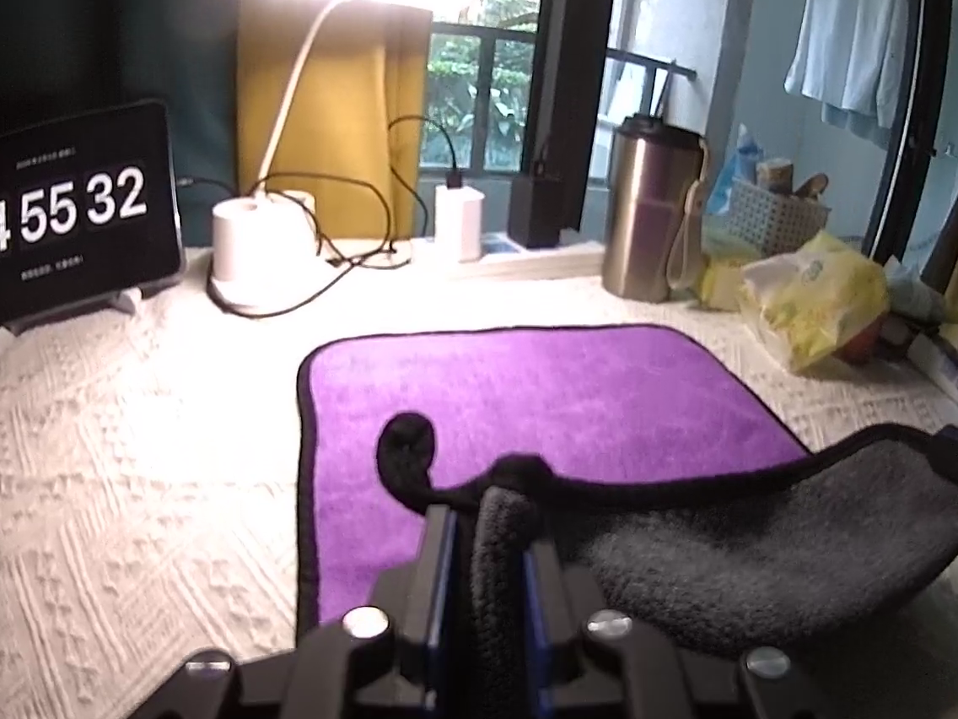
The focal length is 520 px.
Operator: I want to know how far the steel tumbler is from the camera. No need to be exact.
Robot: 410 mm.
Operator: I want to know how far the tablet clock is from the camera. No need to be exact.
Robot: 310 mm.
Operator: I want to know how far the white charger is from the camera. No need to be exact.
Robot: 412 mm.
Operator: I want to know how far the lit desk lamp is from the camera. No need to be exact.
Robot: 381 mm.
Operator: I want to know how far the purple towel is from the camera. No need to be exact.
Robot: 306 mm.
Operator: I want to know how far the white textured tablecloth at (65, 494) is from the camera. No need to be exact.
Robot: 199 mm.
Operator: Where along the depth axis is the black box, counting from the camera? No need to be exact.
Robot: 452 mm.
